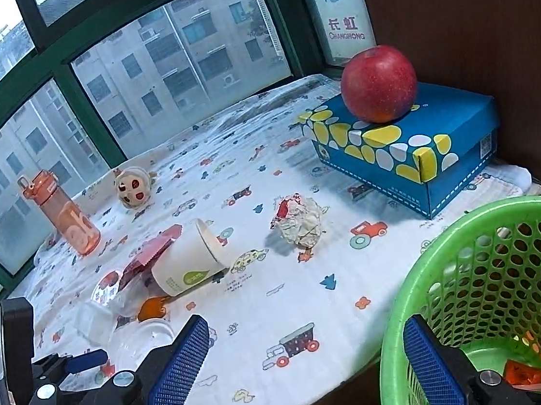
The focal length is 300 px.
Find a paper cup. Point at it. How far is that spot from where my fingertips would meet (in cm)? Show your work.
Where the fingertips would meet: pixel (306, 323), depth ≈ 12.9 cm
Paper cup: pixel (193, 257), depth ≈ 32.5 cm
Forward = object depth − fingertip depth = 32.5 − 12.9 = 19.6 cm
Right of the fingertips ≈ -12.8 cm
Down from the fingertips ≈ -1.8 cm
Total distance = √(forward² + right² + down²) = √(19.6² + (-12.8)² + (-1.8)²) = 23.5 cm
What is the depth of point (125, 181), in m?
0.541
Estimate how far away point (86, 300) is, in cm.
42.5
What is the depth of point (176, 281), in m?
0.329
